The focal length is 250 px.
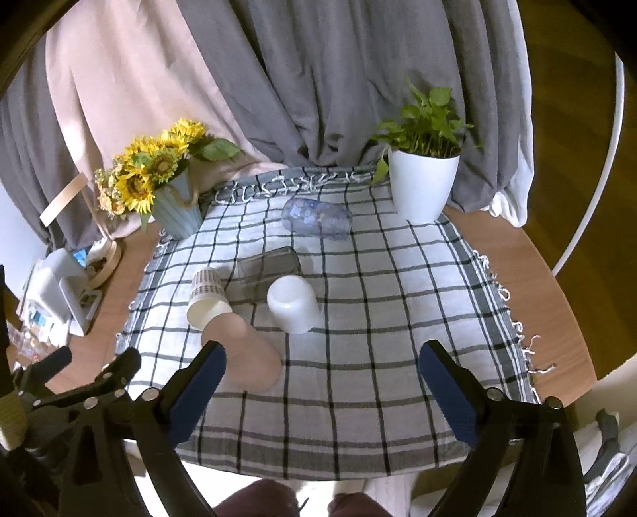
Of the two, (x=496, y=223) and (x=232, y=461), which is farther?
(x=496, y=223)

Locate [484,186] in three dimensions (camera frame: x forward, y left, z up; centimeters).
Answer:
(42.4, -35.5, 19.0)

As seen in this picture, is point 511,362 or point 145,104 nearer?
point 511,362

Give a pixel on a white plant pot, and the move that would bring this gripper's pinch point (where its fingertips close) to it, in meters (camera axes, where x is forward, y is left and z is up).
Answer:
(421, 183), offset (0.265, -0.179, 0.198)

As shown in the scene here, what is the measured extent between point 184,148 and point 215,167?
0.176 meters

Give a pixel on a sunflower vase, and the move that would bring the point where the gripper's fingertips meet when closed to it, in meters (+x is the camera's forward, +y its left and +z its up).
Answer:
(177,210), offset (0.349, 0.331, 0.180)

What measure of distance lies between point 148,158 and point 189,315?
0.317 m

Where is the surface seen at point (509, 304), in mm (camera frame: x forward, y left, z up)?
(327, -321, -53)

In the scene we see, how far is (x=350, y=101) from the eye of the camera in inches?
15.85

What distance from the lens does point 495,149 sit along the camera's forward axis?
1.134 feet

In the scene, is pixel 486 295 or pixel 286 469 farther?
pixel 486 295

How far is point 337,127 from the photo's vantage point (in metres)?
0.460

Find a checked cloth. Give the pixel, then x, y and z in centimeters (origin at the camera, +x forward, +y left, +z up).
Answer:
[358, 358], at (31.2, -4.9, -11.4)

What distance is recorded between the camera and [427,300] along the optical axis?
1.165ft

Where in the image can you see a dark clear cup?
[270, 271]

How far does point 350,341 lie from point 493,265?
31.0 cm

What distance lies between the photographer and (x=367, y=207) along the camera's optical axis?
0.524 metres

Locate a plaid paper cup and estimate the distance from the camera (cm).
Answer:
[207, 296], 32.7 cm

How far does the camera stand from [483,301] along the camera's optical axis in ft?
1.101

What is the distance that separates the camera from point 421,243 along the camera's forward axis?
0.433m

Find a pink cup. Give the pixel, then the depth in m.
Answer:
(247,353), 0.237 m

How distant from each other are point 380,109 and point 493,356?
1.845 ft

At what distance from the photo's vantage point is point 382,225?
18.91 inches
